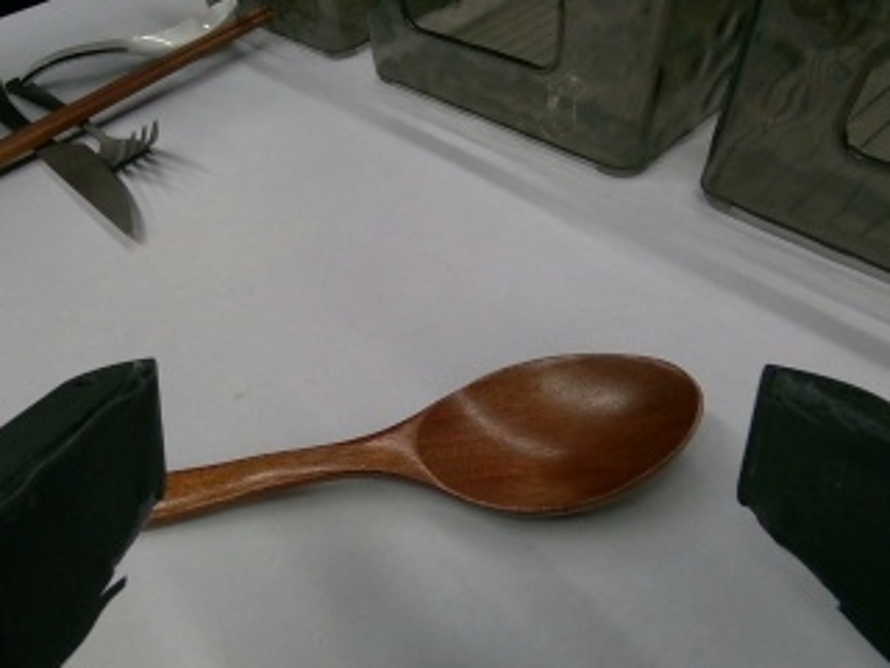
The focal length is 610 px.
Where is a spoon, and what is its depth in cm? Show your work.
Location: (568, 424)
Edges: (238, 460), (696, 424)
Span in pixels = sqrt((696 - 238)**2 + (460 - 424)**2) = 459 px
Physical span ~ 11.0 cm
Depth = focal length * physical span / span in pixels = 610 * 11.0 / 459 = 14.6 cm
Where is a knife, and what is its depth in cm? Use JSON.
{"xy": [70, 160], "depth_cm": 28.3}
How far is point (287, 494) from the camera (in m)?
0.156
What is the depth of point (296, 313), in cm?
19.9
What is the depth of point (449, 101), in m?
0.265
